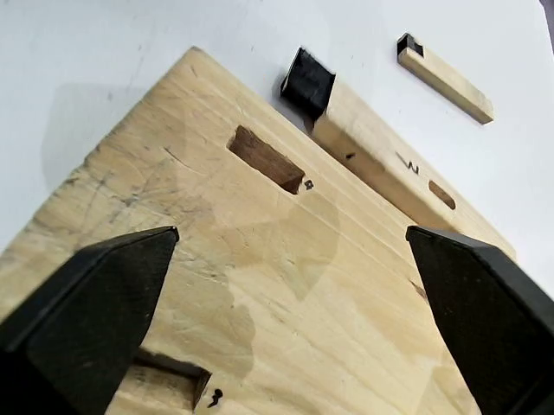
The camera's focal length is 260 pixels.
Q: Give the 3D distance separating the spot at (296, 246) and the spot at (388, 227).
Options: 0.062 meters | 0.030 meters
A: 0.062 meters
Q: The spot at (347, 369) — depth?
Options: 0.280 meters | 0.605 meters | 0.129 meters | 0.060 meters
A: 0.129 meters
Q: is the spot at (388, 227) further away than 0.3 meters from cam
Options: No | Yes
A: No
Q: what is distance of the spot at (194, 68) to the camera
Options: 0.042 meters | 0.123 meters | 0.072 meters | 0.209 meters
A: 0.123 meters
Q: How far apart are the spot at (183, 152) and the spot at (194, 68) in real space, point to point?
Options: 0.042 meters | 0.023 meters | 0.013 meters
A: 0.042 meters
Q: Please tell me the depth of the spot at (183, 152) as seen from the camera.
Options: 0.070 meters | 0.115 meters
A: 0.115 meters
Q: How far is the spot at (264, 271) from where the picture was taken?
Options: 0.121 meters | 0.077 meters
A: 0.121 meters
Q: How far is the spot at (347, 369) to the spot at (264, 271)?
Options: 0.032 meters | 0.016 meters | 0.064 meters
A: 0.064 meters
